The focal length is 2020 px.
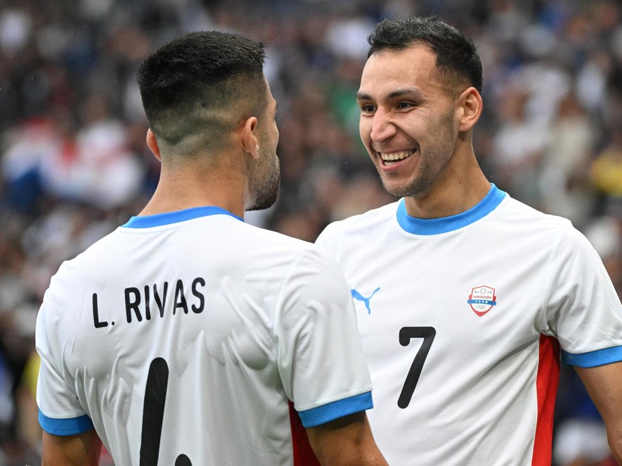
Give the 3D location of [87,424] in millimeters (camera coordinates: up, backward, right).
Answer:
(-546, -5754, -634)

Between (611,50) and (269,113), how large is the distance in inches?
610

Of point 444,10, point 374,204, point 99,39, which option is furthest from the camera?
point 99,39

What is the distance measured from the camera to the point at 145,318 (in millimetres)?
5190

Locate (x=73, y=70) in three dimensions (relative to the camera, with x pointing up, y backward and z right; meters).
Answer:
(2.33, -29.12, -3.41)

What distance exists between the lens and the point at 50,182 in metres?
25.2

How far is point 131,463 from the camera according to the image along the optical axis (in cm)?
538

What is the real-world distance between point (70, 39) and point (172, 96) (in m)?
25.0

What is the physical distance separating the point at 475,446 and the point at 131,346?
1631 millimetres

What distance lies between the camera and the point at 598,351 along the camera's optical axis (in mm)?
6354

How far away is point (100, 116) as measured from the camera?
2545cm

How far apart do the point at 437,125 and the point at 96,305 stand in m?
2.15

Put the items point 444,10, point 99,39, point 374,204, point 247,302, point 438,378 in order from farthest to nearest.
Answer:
point 99,39, point 444,10, point 374,204, point 438,378, point 247,302

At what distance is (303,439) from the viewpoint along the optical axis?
535cm

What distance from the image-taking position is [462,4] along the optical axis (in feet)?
83.1

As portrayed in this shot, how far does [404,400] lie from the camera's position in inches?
262

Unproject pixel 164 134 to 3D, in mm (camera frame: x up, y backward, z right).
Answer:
(267, -5510, -399)

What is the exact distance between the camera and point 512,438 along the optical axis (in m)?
6.52

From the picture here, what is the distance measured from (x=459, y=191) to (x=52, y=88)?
2165 centimetres

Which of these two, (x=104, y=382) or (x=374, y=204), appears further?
(x=374, y=204)

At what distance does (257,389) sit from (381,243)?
2.30 meters

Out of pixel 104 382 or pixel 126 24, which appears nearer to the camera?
pixel 104 382

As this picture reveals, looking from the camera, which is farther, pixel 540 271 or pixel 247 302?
pixel 540 271
